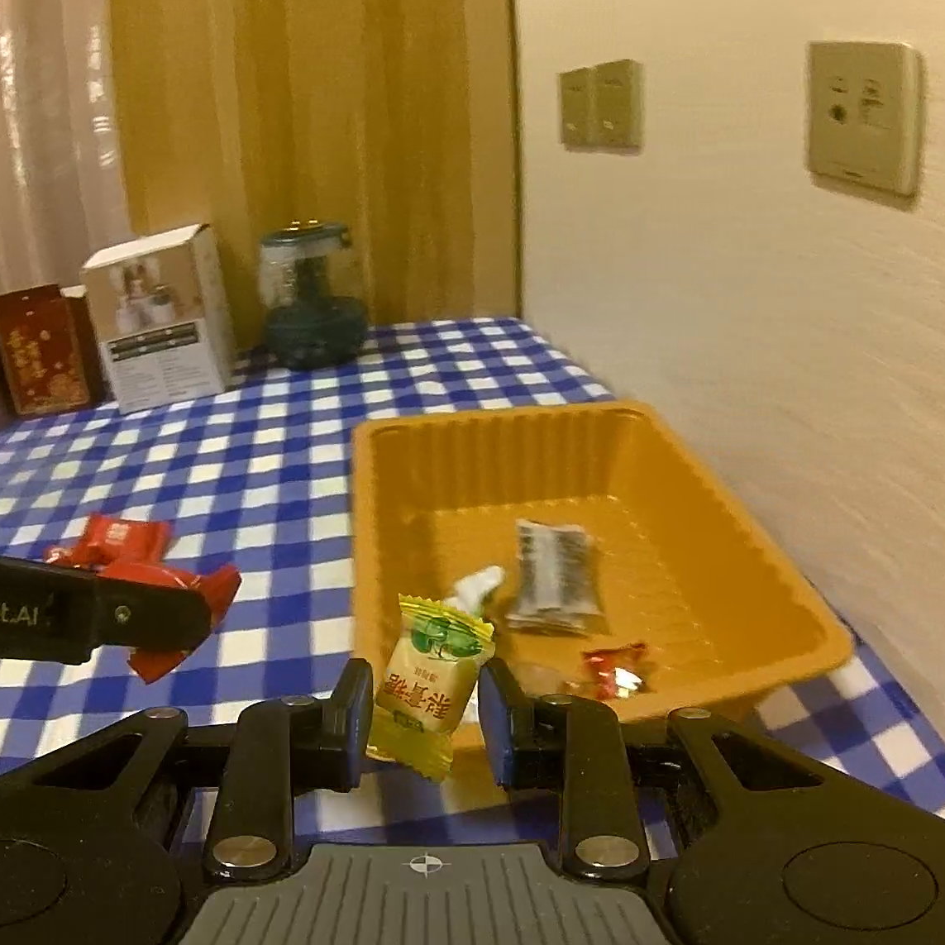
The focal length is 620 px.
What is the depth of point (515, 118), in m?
0.669
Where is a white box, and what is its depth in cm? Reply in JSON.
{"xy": [158, 302], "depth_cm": 59.1}
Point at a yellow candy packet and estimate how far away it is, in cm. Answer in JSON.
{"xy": [442, 648], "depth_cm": 14.3}
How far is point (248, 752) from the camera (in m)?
0.077
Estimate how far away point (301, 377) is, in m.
0.678
